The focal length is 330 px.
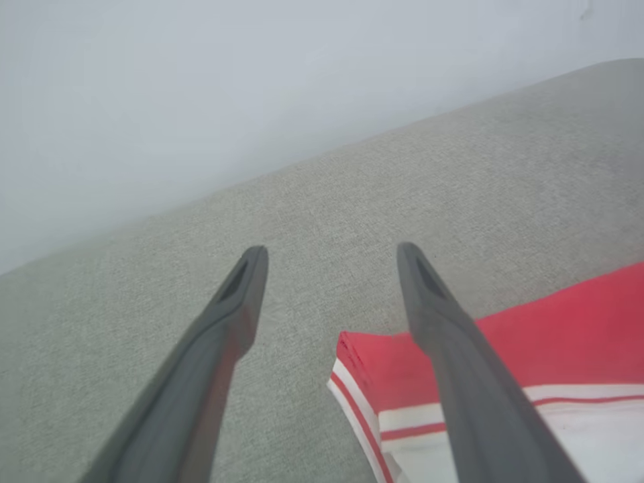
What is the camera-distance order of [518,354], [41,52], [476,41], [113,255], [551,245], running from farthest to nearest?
[476,41]
[41,52]
[113,255]
[551,245]
[518,354]

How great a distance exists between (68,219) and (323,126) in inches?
16.87

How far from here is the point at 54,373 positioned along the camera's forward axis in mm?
252

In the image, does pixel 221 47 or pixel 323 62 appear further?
pixel 323 62

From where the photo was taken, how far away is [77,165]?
0.478m

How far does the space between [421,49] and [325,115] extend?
19.3 cm

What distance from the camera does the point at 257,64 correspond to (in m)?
0.458

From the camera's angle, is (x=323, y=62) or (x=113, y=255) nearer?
(x=113, y=255)

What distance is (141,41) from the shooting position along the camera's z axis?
1.324ft

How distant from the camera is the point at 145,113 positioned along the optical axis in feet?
1.505

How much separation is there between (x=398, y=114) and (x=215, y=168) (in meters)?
0.336

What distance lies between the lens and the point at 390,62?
514 millimetres

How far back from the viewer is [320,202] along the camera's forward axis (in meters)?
0.329

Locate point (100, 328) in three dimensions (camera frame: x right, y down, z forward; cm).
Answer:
(-17.7, 6.9, 27.3)

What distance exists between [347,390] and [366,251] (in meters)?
0.111

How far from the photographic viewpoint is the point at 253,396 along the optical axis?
21.0 centimetres

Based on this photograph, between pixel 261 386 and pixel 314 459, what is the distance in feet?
0.176

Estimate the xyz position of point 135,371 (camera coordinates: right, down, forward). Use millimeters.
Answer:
(-129, 91, 238)

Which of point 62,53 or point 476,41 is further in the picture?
point 476,41

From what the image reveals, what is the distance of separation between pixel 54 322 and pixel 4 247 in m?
0.357

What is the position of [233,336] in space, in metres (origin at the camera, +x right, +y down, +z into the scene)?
(-0.021, 0.023, 0.083)

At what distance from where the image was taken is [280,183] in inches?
14.96

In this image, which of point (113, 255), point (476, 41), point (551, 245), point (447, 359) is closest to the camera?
point (447, 359)
